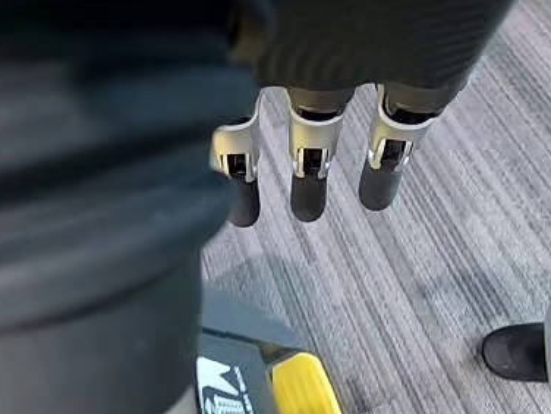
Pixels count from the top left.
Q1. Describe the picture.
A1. A robot hand with dark-tipped fingers hangs over a striped grey floor, with a partly hidden dark and yellow object at the bottom.

Q2. What is the depth value of the point seen at (309, 404)?
A2. about 54.1 centimetres

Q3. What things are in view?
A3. Robot fingers, a dark and yellow object with white lettering, striped grey flooring

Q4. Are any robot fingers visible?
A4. Yes, robot fingers with dark tips are visible.

